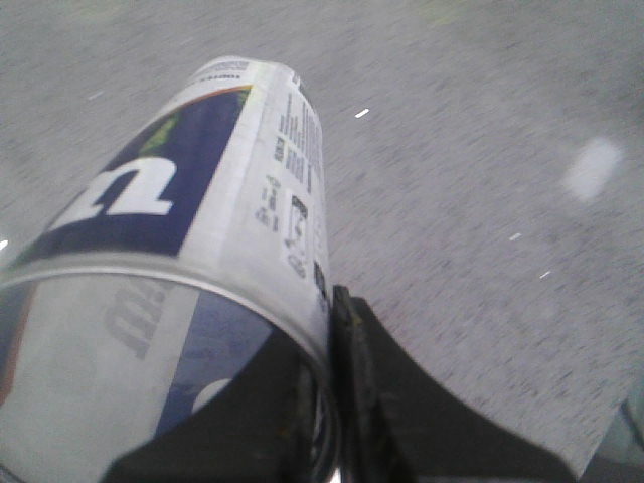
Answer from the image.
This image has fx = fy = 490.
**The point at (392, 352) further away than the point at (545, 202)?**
No

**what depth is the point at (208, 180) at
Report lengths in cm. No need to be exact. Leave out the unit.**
11

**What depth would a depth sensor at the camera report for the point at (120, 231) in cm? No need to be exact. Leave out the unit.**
9

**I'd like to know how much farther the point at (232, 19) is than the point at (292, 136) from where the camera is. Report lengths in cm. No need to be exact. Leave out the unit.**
29

